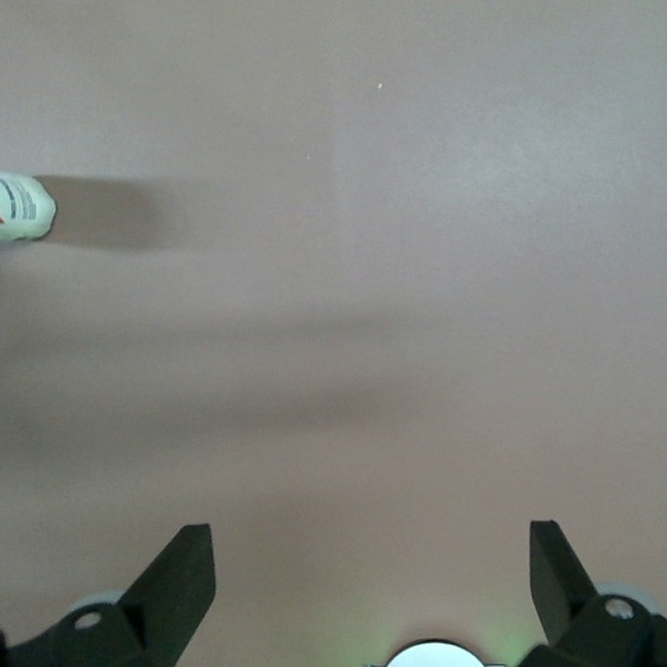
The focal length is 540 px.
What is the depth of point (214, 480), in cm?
66.4
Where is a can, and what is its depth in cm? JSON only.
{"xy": [4, 207], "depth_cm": 52.8}
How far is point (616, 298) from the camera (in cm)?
60.4
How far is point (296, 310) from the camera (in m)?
0.620
